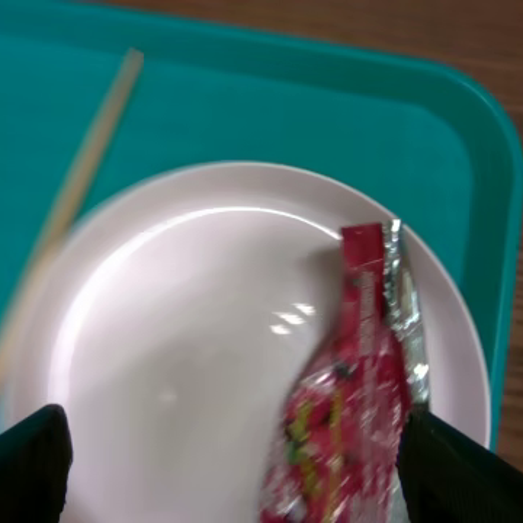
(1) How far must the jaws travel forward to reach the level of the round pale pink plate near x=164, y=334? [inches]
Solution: Around 3.8 in
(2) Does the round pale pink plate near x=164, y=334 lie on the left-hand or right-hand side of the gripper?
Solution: Left
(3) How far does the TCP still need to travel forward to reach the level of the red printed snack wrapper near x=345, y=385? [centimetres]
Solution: Around 7.1 cm
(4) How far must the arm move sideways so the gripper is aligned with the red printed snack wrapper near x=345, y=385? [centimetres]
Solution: Right 4.2 cm
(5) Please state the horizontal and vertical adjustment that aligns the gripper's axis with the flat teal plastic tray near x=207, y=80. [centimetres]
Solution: Left 1.3 cm and up 5.6 cm
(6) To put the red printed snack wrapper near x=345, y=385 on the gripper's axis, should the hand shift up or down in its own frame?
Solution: Down
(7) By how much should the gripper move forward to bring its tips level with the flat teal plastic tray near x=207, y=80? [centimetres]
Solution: Around 16.6 cm
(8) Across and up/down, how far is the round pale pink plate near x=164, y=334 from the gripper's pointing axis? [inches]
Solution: Left 1.1 in and down 1.6 in
